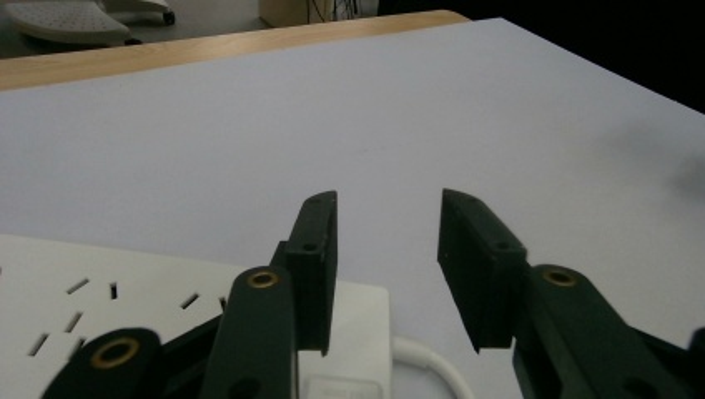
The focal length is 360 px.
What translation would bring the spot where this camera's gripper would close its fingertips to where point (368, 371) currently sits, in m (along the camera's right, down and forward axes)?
(-0.004, 0.058, 0.025)

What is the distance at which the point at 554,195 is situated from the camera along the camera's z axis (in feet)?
0.90

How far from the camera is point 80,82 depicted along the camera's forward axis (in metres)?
0.28

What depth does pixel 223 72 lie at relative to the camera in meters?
0.32

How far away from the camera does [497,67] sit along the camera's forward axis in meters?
0.43

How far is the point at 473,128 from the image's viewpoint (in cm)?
32.3

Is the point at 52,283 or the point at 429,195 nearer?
the point at 52,283

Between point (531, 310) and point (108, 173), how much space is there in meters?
0.24

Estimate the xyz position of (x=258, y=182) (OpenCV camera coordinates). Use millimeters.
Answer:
(-61, -12, 234)

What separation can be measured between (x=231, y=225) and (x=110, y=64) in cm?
25.1

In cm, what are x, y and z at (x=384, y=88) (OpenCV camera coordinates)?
(3.1, -10.7, 34.8)

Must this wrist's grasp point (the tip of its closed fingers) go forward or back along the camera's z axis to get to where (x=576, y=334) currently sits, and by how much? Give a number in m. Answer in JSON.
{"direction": "back", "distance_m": 0.057}

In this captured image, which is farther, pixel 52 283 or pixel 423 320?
pixel 423 320

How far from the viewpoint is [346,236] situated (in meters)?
0.21

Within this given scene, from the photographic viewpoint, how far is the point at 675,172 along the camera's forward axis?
0.33 metres

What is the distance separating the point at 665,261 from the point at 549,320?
256 millimetres

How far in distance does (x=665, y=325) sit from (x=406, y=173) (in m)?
0.18

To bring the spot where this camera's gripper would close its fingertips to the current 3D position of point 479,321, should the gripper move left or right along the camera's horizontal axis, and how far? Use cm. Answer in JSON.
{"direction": "right", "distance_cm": 1.8}

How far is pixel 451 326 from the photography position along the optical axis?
0.602ft

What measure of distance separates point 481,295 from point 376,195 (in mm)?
167

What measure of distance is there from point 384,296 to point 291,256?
9.7 centimetres

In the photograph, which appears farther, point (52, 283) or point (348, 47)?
point (348, 47)

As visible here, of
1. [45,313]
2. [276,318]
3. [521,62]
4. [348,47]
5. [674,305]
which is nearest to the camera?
[276,318]

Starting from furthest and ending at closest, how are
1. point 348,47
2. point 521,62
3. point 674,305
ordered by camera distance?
point 521,62 → point 348,47 → point 674,305

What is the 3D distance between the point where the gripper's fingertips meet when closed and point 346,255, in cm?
9.5

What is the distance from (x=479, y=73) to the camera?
0.41 metres

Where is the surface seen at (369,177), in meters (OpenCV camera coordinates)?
(0.012, -0.016, 0.254)
